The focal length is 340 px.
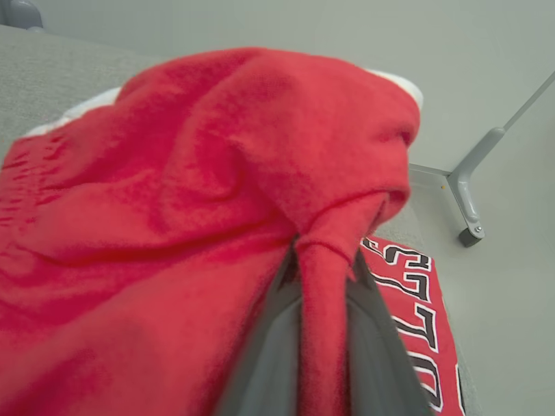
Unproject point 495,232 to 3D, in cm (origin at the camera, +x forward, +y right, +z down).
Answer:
(90.6, 62.9, 7.2)

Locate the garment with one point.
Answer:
[181,207]

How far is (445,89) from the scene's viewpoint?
70.7cm

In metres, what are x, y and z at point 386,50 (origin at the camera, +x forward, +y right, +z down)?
(0.635, 0.213, -0.305)

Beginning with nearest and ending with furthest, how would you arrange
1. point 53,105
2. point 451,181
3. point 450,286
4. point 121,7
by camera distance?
point 53,105
point 121,7
point 450,286
point 451,181

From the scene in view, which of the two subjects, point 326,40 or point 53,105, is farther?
point 326,40

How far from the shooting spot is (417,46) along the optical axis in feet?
2.062

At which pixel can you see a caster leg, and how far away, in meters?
(468, 207), 0.866 meters

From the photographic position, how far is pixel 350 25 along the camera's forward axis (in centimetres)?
59.5

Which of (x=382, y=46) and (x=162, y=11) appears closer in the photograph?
(x=162, y=11)

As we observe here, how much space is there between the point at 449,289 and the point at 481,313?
88mm

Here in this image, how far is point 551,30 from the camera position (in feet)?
2.007

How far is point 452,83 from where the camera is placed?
2.288 feet

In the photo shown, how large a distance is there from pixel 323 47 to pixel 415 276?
0.528 metres

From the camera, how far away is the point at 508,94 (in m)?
0.726

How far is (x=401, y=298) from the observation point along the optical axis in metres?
0.209

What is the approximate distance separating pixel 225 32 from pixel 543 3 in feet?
1.944

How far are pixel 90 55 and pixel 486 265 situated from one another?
0.946 m

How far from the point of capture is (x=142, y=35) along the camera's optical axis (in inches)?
23.53
